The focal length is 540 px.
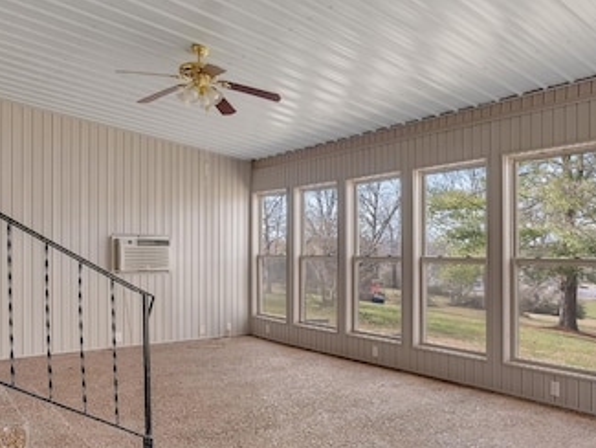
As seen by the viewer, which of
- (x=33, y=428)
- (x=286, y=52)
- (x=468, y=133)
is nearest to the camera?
(x=33, y=428)

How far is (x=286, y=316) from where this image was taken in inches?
296

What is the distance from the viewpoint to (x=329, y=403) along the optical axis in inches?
179

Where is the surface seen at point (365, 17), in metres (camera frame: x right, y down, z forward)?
(0.45, -1.29, 3.48)

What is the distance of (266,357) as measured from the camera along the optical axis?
6539mm

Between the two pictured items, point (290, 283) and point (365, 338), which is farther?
point (290, 283)

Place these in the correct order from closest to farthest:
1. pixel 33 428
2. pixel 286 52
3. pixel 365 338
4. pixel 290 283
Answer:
pixel 33 428 → pixel 286 52 → pixel 365 338 → pixel 290 283

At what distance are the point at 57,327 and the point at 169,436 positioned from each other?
3.48m

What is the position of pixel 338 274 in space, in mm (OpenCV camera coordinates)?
(526, 635, 6679)

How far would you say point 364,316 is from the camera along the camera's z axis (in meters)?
6.41

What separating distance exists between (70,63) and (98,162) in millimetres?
2243

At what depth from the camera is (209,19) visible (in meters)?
3.72

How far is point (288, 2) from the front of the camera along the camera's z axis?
11.2 ft

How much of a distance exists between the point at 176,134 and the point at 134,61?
2.45 metres

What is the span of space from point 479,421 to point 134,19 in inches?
147

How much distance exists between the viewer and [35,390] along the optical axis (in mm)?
5092

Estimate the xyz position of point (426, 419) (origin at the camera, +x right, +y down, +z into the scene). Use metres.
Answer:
(1.00, 1.51, 4.02)

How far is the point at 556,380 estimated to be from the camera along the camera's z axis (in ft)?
13.9

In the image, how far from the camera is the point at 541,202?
4.61m

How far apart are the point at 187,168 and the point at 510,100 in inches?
178

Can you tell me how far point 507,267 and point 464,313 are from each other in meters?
0.72

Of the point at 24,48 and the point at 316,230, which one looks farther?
the point at 316,230

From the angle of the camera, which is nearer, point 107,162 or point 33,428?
point 33,428
